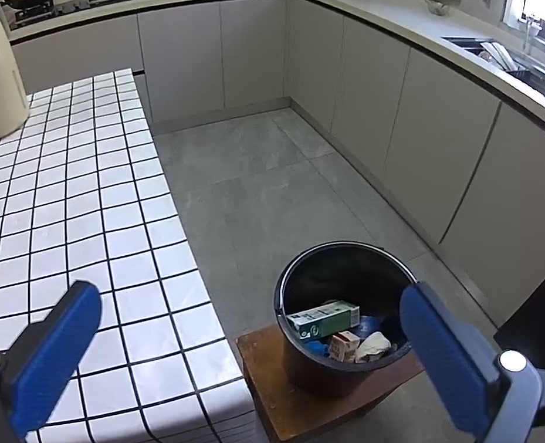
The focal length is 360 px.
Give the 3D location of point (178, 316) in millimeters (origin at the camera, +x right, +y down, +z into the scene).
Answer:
(-78, 82, 291)

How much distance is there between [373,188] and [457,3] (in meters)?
1.047

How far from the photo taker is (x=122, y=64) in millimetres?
1562

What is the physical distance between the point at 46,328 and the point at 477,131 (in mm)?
1231

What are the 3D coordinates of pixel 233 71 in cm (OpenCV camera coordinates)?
(-21.2, -84.0, 187.7)

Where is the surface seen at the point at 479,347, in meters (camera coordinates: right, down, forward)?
(0.051, 0.032, 0.075)

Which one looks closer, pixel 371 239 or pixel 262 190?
pixel 371 239

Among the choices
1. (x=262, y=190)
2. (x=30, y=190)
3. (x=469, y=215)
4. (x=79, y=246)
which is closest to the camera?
(x=79, y=246)

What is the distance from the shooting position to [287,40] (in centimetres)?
186.8

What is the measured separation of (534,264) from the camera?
94.7 centimetres

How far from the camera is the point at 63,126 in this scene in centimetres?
49.4

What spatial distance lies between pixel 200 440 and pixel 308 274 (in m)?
0.382

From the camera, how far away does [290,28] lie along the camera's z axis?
1.796 metres

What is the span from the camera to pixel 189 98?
1.878m

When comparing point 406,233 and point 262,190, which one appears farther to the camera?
point 262,190

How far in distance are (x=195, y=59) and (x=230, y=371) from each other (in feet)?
5.902

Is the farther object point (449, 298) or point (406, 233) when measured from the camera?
point (406, 233)

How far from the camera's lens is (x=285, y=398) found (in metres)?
0.645

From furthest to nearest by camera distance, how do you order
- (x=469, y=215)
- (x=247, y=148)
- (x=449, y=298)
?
(x=247, y=148)
(x=449, y=298)
(x=469, y=215)

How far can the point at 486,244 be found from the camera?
112.9 centimetres

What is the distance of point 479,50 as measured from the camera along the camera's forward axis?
1105mm

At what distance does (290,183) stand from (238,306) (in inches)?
27.64

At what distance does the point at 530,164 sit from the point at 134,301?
42.74 inches
